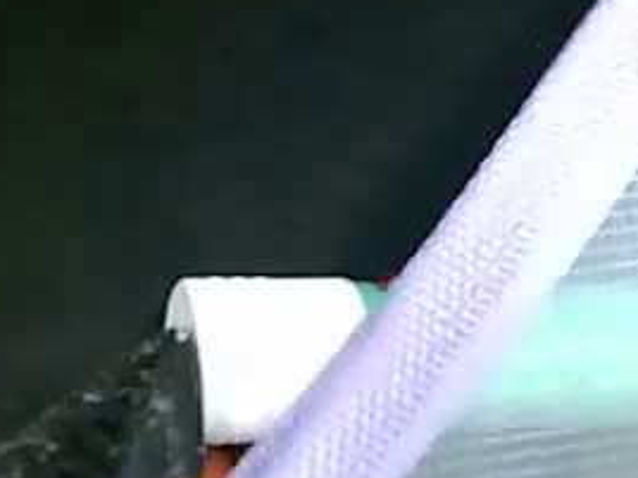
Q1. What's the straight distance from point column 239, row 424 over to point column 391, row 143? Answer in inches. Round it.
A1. 2 inches

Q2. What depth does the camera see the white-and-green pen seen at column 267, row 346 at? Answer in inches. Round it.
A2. 5 inches

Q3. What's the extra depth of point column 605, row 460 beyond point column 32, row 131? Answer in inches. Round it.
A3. 1 inch

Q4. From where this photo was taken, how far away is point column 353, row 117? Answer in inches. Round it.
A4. 6 inches

